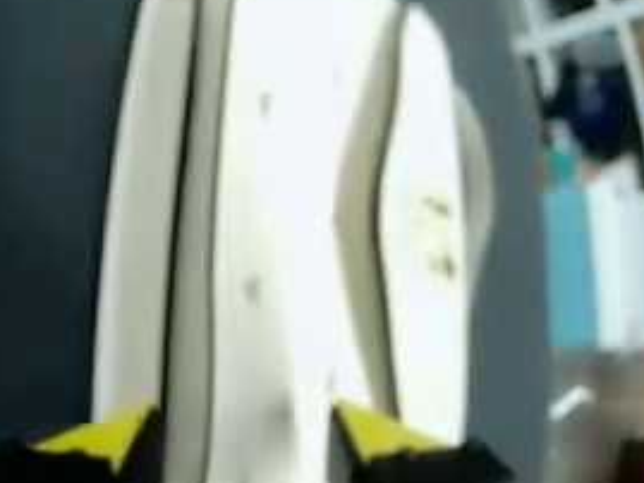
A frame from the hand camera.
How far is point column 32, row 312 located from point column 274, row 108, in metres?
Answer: 0.09 metres
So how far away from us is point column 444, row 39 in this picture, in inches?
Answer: 13 inches
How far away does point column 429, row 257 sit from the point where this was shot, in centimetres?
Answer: 18 centimetres
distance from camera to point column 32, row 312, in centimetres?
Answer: 13 centimetres
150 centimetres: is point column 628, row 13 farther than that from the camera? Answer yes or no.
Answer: Yes
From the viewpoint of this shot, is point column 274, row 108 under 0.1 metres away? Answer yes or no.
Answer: No
